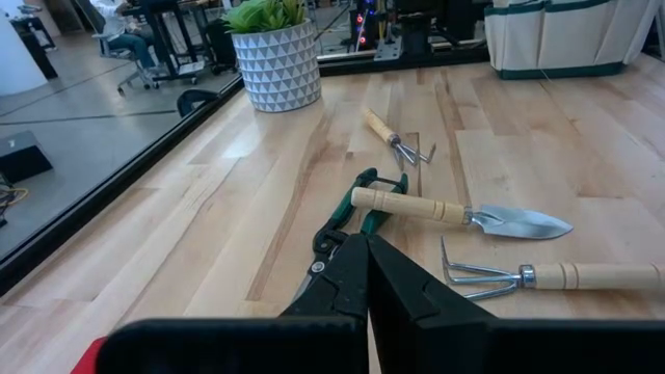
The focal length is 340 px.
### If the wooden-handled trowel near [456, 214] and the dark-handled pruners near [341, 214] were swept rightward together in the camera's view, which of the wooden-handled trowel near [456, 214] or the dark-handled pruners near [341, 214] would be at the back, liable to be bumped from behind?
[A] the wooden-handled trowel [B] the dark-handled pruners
[B]

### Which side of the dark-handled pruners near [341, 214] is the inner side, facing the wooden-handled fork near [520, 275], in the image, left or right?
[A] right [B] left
[A]

